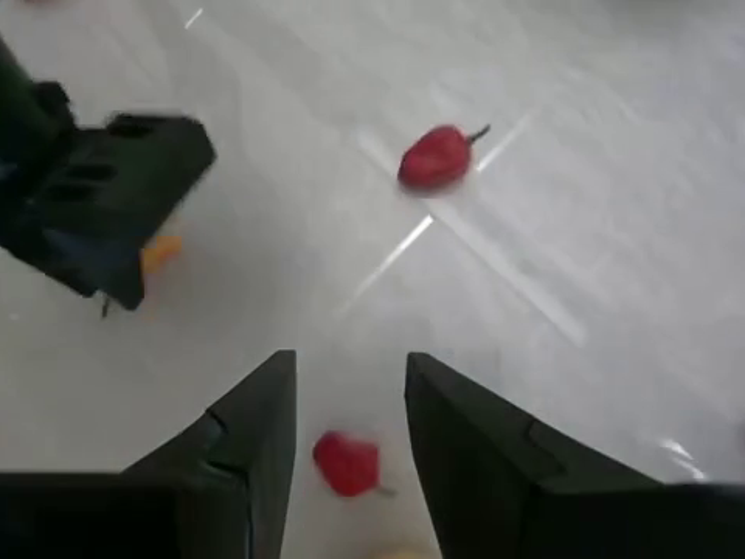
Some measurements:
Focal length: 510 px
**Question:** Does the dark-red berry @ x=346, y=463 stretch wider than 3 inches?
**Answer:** no

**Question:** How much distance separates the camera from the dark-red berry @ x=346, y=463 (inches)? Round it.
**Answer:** 10

